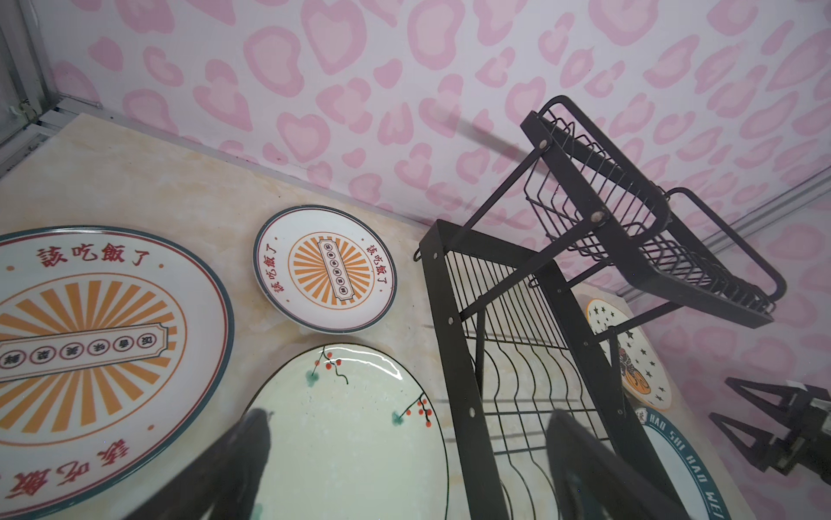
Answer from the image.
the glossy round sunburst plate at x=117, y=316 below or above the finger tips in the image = above
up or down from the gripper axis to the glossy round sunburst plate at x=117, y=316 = down
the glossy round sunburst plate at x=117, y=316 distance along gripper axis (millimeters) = 138
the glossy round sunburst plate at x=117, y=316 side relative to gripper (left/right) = left
